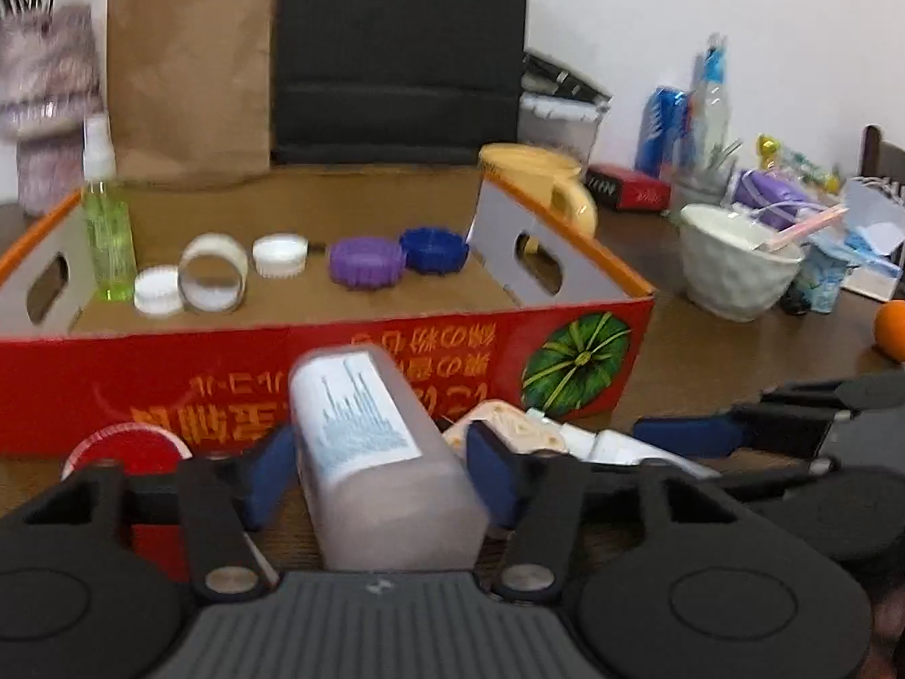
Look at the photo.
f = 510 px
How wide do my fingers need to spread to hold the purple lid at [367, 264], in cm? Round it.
Approx. 5 centimetres.
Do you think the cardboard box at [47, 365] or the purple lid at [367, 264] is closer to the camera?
The cardboard box.
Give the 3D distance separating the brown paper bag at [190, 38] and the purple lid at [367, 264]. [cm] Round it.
Approx. 35 centimetres.
